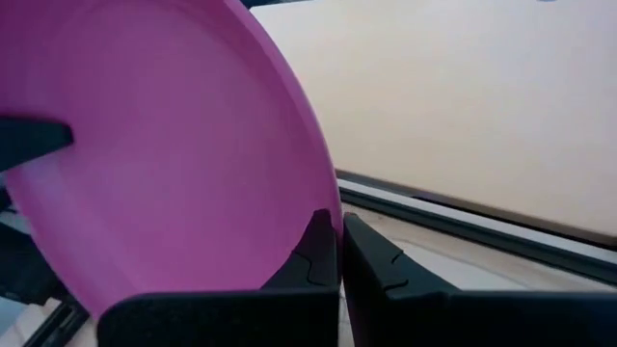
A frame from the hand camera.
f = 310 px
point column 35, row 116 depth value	160 millimeters.
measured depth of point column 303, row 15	1180 millimeters.
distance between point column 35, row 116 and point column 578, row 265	519 millimeters.
